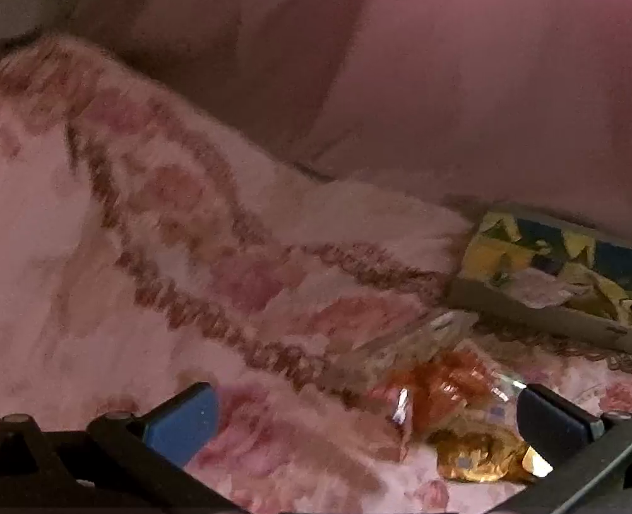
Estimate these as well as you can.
In camera coordinates, the snacks near x=445, y=398 has a depth of 13 inches.
The 3D distance between the snacks near x=445, y=398 and the point at x=412, y=270 comes to 8 inches.
As the crow flies, the point at x=152, y=47 to the point at x=297, y=76 is 12 inches.
From the lens, the point at x=280, y=167 is about 27 inches away.
From the camera's viewpoint, the closer of the point at x=297, y=76 and the point at x=78, y=345 is the point at x=78, y=345.
The distance from the camera to the point at x=413, y=414 is 13 inches.
Between the point at x=412, y=270 and the point at x=259, y=184, the one lying at greater depth is the point at x=259, y=184.
